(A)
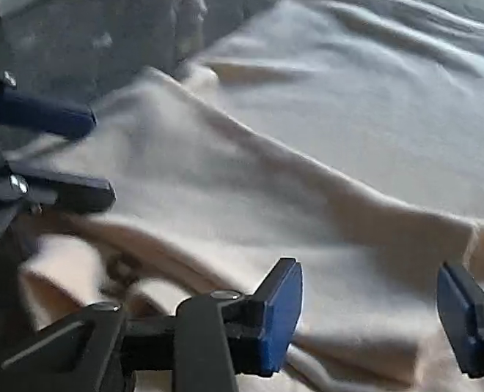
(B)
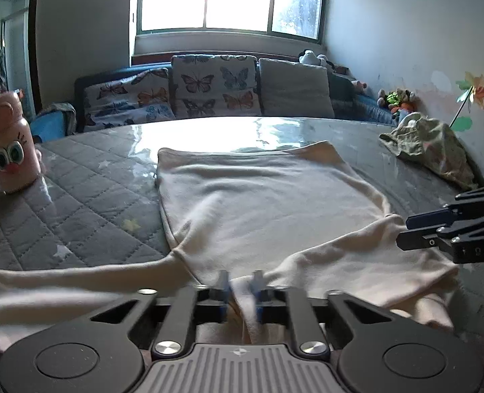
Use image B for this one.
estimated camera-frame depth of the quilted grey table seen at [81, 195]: 27 cm
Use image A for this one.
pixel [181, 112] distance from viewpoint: 29 cm
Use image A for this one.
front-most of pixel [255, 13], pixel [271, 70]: Pixel [271, 70]
